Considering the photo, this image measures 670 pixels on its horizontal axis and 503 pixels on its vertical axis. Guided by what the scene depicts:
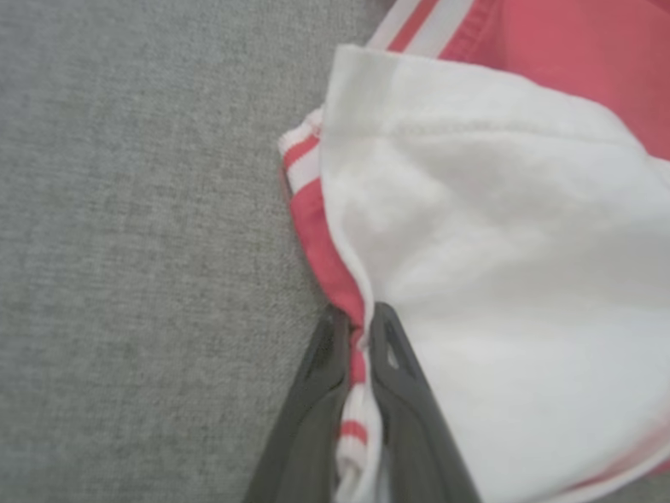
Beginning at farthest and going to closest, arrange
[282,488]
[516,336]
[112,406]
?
1. [516,336]
2. [112,406]
3. [282,488]

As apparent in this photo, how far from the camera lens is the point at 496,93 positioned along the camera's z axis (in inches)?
4.03

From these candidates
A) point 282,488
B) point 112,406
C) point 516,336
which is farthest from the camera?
point 516,336

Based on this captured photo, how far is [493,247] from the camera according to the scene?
0.101m

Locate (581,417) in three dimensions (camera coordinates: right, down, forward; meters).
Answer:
(0.058, 0.039, 0.092)

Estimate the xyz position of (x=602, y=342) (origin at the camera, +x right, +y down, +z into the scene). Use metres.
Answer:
(0.069, 0.024, 0.102)

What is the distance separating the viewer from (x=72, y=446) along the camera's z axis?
7.6cm

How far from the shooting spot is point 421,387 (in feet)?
0.243

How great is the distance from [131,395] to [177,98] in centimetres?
7.2

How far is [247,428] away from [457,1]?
112mm

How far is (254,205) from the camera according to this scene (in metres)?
0.102

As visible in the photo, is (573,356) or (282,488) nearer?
(282,488)

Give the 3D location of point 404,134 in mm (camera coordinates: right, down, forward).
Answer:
(17, -28, 101)

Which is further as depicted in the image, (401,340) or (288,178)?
(288,178)

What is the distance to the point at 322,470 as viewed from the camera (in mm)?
62

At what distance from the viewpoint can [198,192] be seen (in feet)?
0.328

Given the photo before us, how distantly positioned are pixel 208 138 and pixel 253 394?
0.063 metres

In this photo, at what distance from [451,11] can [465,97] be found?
0.076 ft

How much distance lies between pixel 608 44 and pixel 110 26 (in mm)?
175

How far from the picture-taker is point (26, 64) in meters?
0.103

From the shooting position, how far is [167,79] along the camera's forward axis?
0.364ft

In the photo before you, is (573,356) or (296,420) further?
(573,356)

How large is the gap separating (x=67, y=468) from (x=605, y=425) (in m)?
0.114
